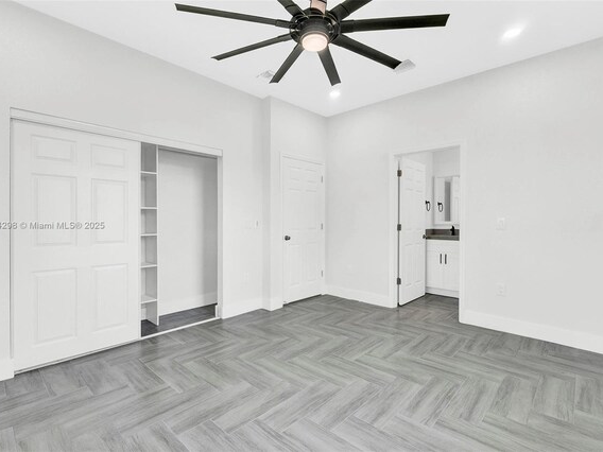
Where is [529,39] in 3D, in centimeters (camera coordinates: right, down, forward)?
(216, -176, 305)

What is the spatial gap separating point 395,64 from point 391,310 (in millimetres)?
3256

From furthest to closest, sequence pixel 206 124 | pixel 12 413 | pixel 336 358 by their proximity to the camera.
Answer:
1. pixel 206 124
2. pixel 336 358
3. pixel 12 413

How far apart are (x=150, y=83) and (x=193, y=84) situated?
52cm

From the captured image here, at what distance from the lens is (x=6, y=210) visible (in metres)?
2.63

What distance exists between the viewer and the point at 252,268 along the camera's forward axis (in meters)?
4.53

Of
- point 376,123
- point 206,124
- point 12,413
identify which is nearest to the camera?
point 12,413

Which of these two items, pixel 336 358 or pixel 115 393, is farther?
pixel 336 358

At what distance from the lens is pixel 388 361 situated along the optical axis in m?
2.92

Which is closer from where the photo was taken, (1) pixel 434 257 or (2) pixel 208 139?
(2) pixel 208 139

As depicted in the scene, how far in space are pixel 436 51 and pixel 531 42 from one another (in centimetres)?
86

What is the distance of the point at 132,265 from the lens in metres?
3.38

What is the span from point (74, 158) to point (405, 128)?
380 cm

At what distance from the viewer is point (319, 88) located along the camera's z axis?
4.22 metres

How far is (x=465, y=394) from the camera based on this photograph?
2358 millimetres

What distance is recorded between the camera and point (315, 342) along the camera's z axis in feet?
11.1

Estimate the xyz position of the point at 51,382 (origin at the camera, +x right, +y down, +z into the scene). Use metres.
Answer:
(-1.95, 1.22, 2.59)

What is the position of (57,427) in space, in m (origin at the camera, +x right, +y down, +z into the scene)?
(-1.49, 1.24, 2.04)

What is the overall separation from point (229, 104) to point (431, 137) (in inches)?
104

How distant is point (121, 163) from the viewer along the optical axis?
10.8 feet

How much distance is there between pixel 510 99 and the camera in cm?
354

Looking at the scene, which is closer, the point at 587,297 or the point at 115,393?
the point at 115,393

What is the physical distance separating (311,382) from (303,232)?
2700mm
